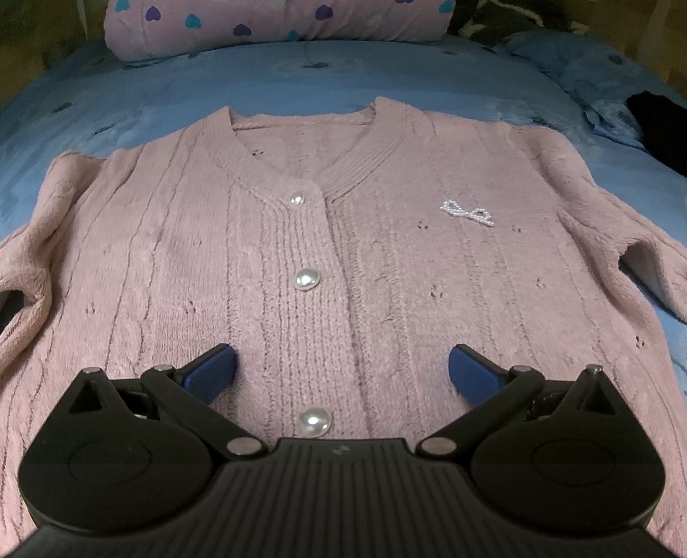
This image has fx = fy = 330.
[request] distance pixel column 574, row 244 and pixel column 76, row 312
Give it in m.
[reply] 0.327 metres
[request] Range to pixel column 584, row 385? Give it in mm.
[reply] 74 millimetres
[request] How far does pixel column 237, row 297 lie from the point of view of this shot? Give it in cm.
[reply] 16.2 centimetres
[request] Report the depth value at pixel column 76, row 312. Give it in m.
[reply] 0.151 metres
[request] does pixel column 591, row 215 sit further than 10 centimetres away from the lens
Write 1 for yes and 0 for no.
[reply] 1
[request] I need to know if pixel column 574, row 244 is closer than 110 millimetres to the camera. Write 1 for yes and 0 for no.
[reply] 0
